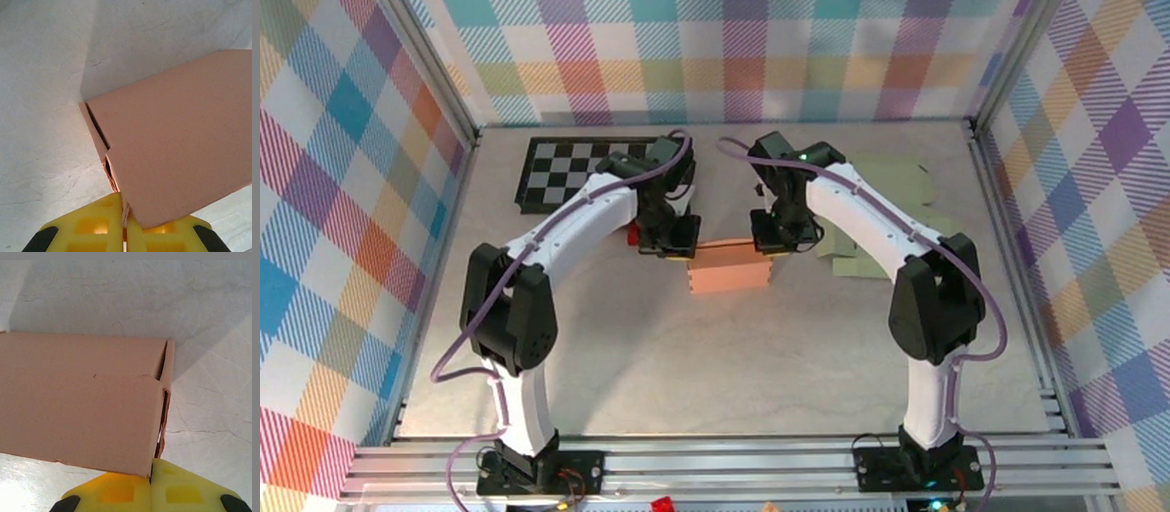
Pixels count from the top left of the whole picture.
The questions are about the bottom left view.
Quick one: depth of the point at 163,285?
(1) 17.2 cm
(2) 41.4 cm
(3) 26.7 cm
(1)
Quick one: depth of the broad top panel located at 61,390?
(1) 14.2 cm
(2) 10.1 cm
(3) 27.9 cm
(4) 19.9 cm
(2)
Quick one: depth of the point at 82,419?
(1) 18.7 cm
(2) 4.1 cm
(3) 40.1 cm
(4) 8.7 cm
(4)
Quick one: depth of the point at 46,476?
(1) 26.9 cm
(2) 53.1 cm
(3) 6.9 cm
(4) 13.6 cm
(1)
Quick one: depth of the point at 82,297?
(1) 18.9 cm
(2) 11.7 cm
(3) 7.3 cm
(1)
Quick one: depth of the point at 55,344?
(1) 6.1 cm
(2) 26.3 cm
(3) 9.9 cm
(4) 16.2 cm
(4)
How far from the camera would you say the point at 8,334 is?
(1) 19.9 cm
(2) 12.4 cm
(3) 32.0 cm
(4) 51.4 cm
(1)
